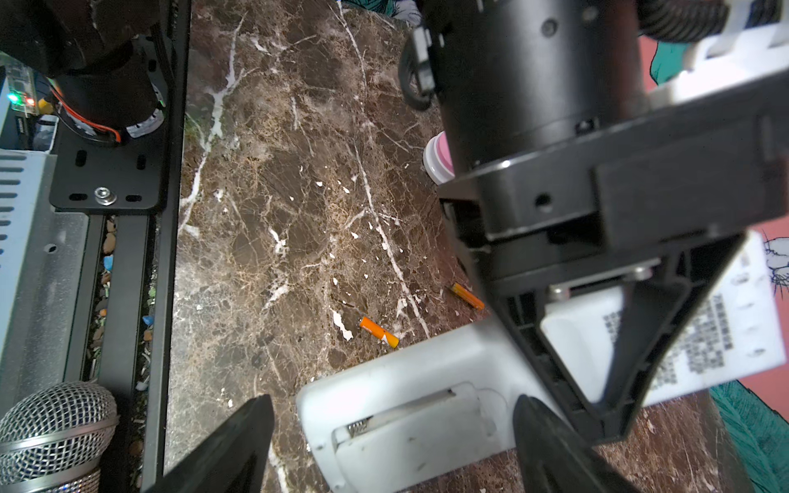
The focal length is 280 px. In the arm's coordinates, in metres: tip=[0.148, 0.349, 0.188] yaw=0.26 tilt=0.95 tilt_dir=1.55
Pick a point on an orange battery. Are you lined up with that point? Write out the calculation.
Orange battery: at (365, 324)
Going straight down, the gripper lands at: (373, 410)
Offset right in the image ≈ 0.040 m (measured in the arm's xy plane; from this camera angle, the point appears left of the landing spot)
Offset up in the image ≈ 0.063 m
Image right, in the arm's axes = (cos(yaw), sin(yaw)) = (cos(0.26), sin(0.26)) = (0.966, 0.257)
Image up, in the arm's axes = (-sin(yaw), cos(yaw)) = (-0.257, 0.966)
Move = offset right × image right + offset up × image up = 0.040 × (0.966, 0.257) + 0.063 × (-0.257, 0.966) = (0.022, 0.071) m
Goal = tip + move = (0.148, 0.349) + (0.022, 0.071) = (0.170, 0.420) m
Distance to move = √(0.022² + 0.071²) = 0.074 m
Lined up (within 0.02 m)? 0.074 ≥ 0.02, so no
